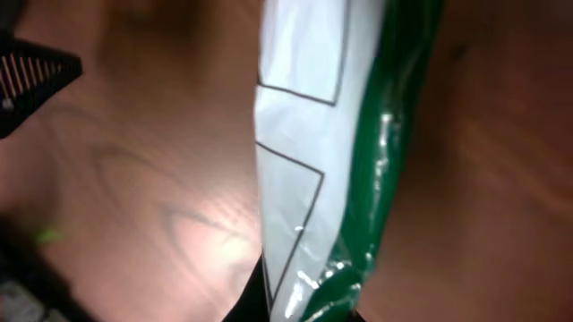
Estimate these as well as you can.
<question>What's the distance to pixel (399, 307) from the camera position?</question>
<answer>Its depth is about 26.9 cm.</answer>
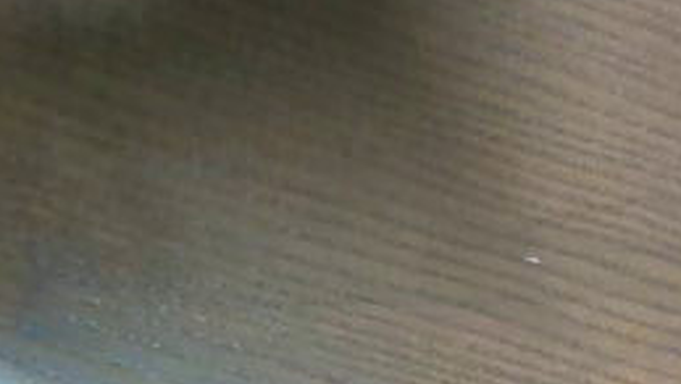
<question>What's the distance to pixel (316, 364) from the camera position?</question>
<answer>Its depth is about 19.4 cm.</answer>
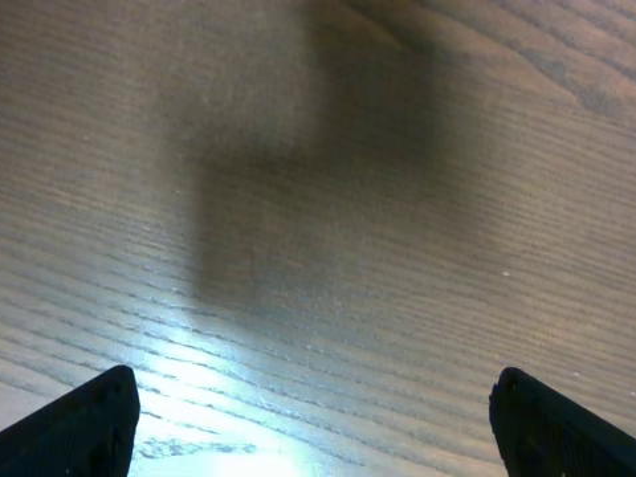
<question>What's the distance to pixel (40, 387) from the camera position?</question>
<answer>Its depth is about 17.0 cm.</answer>
